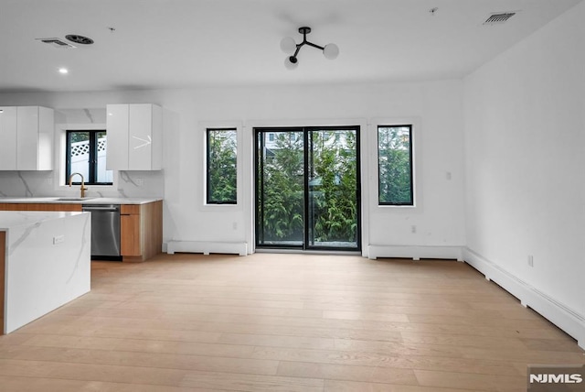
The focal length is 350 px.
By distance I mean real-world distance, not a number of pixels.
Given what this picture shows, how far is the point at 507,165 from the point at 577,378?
2.24 m

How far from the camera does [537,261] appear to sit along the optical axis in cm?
320

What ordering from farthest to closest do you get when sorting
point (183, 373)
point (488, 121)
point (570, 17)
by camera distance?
point (488, 121)
point (570, 17)
point (183, 373)

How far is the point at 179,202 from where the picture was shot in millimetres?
5477

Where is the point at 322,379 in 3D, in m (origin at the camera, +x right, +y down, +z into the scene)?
(0.17, 1.07, 2.03)

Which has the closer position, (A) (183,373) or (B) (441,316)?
(A) (183,373)

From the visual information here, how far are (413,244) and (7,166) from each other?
6368mm

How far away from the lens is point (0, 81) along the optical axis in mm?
5070

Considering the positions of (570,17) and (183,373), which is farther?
(570,17)

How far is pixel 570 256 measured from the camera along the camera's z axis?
275 centimetres

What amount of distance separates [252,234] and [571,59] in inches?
167

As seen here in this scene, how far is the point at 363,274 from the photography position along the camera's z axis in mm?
4266

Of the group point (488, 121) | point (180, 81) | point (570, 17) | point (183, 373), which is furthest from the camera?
point (180, 81)

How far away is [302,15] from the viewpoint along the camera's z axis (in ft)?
9.68

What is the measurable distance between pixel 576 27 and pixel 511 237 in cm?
200

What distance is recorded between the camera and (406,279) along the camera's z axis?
404cm

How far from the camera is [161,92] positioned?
547 centimetres

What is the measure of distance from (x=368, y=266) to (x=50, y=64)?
4.76 m

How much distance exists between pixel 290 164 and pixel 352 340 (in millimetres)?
3352

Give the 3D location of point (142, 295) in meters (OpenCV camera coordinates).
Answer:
(-1.53, 1.01, 3.52)

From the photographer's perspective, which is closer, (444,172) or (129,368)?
(129,368)

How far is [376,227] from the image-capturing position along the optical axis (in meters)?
5.17

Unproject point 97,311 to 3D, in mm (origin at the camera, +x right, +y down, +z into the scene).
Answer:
(-1730, 1025, 3072)
